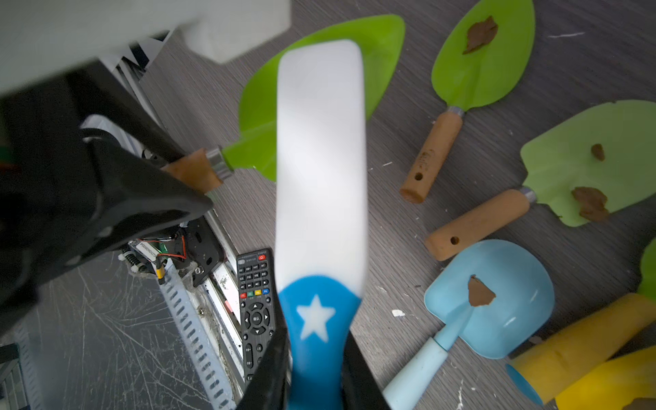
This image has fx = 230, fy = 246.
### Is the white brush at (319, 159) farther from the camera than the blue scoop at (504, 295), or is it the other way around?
the blue scoop

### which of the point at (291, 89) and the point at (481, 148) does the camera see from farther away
the point at (481, 148)

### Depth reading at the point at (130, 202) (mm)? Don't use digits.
seventy-seven millimetres

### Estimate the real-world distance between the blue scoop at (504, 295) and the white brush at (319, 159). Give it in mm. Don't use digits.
two hundred two millimetres

